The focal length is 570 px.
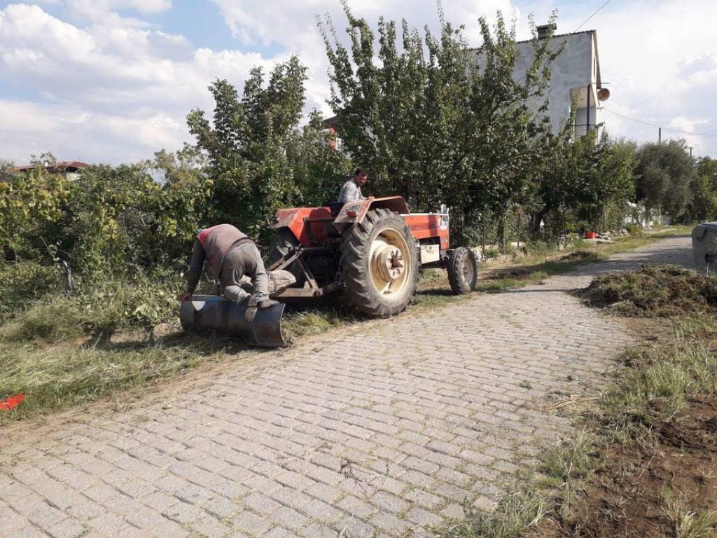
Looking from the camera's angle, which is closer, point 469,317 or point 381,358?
point 381,358

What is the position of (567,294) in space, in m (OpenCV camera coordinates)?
(3.46, 0.42, 9.46)

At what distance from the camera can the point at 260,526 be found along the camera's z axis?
9.32 feet

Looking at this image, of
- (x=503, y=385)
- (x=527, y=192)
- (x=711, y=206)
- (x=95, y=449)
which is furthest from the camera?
(x=711, y=206)

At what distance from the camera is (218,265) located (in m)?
6.03

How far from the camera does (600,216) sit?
2614 cm

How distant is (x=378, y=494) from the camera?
10.2 ft

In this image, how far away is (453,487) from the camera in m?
3.16

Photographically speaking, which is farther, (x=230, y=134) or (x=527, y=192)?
(x=527, y=192)

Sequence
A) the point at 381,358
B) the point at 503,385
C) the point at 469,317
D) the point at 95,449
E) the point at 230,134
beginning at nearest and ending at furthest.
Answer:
the point at 95,449 < the point at 503,385 < the point at 381,358 < the point at 469,317 < the point at 230,134

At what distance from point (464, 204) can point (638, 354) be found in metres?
9.09

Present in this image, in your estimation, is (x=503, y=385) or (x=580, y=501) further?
(x=503, y=385)

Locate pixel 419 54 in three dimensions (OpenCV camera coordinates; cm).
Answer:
(130, -454, 1209)

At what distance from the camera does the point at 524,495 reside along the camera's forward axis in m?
2.99

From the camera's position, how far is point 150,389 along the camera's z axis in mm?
5035

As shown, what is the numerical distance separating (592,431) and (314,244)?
483cm

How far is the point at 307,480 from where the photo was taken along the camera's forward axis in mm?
3297

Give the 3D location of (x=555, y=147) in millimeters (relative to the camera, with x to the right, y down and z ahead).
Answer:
(4963, -3059, 14398)

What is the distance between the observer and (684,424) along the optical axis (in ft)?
12.4

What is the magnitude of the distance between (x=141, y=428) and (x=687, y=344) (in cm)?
516

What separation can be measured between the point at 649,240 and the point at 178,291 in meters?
21.1

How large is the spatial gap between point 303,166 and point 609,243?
51.9 feet

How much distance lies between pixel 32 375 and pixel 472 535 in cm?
416
